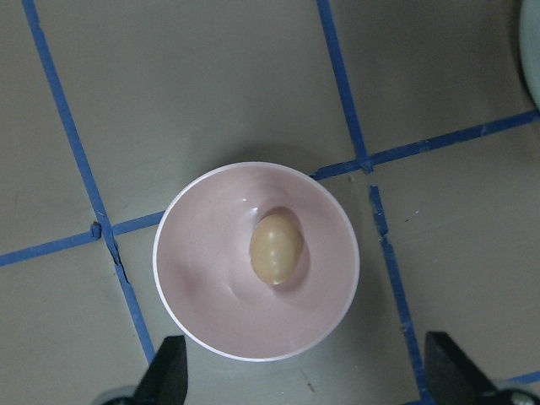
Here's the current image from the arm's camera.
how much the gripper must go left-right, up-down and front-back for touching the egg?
left: 1.0 cm, up: 0.8 cm and forward: 15.3 cm
